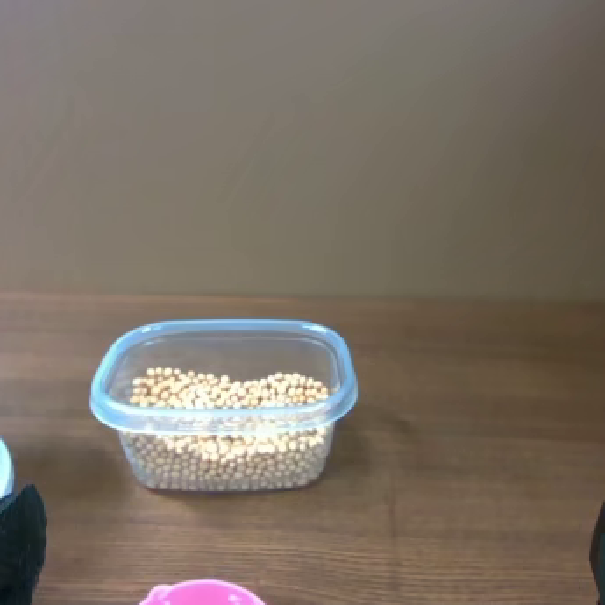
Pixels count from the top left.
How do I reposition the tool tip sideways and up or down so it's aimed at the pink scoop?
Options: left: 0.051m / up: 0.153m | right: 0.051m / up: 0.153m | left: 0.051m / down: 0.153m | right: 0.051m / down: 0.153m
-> left: 0.051m / down: 0.153m
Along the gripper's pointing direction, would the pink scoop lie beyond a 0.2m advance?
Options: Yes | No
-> No
